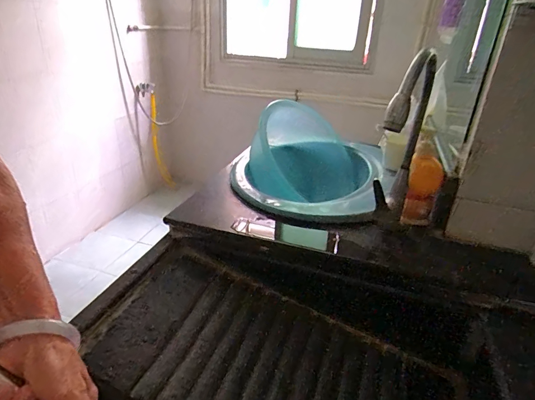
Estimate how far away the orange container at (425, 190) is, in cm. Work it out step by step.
Edge pixels: (429, 155), (416, 224)
Real span: about 13.5 cm
Apparent span = sqrt((429 - 416)^2 + (224 - 155)^2) = 70 px
Focal length: about 360 px
Depth = focal length * real span / apparent span = 360 * 13.5 / 70 = 69.4 cm
